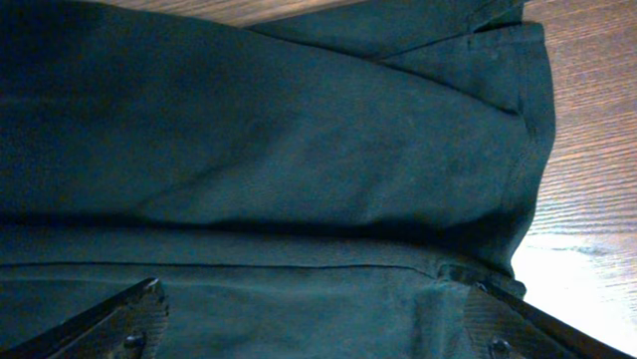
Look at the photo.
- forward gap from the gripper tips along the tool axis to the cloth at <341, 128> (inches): 5
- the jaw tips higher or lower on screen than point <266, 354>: higher
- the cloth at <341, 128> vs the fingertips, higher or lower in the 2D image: higher
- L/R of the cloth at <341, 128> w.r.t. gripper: right
